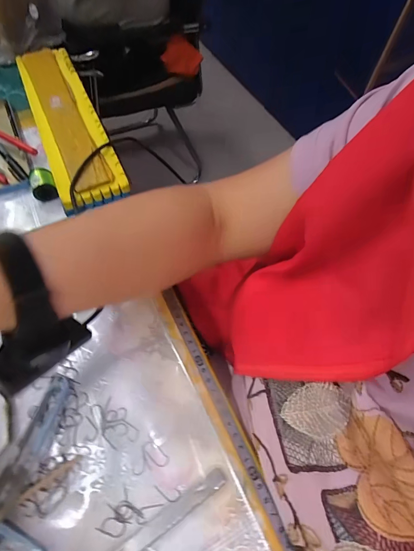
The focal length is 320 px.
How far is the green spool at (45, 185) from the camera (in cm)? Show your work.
Opposite edges: (37, 167), (48, 201)
Physical size ≈ 4.3 cm
Size in pixels = sqrt((48 - 37)^2 + (201 - 167)^2) = 36 px
Distance from the camera = focal length * physical size / size in pixels = 320 * 4.3 / 36 = 38.2 cm
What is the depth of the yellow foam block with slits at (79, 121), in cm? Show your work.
Opposite edges: (47, 49), (99, 206)
Physical size ≈ 22.6 cm
Size in pixels = sqrt((99 - 47)^2 + (206 - 49)^2) = 165 px
Distance from the camera = focal length * physical size / size in pixels = 320 * 22.6 / 165 = 43.8 cm
